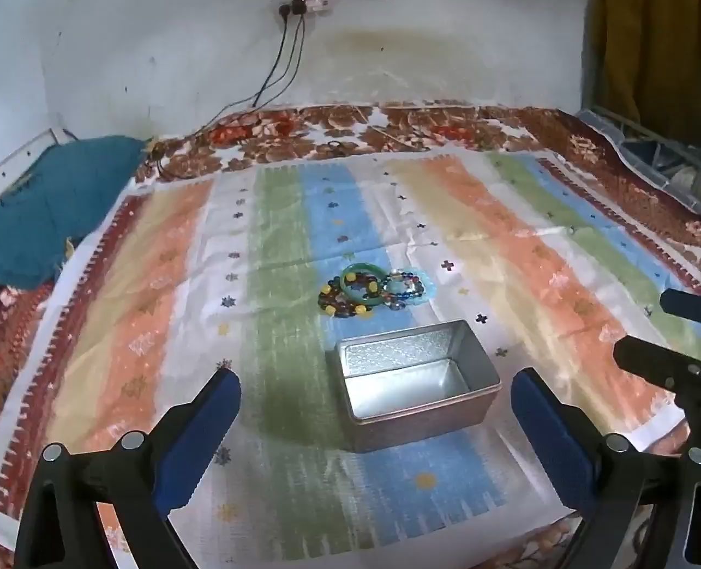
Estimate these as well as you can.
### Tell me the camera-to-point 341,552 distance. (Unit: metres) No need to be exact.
~0.21 metres

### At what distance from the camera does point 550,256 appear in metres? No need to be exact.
~0.52 metres

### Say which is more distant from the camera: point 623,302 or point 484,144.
Point 484,144

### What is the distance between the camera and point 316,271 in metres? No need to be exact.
~0.50 metres

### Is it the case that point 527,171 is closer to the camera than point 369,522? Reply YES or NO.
NO

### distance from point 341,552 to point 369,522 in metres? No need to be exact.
~0.04 metres

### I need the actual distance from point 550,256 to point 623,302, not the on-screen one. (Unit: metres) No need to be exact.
~0.16 metres

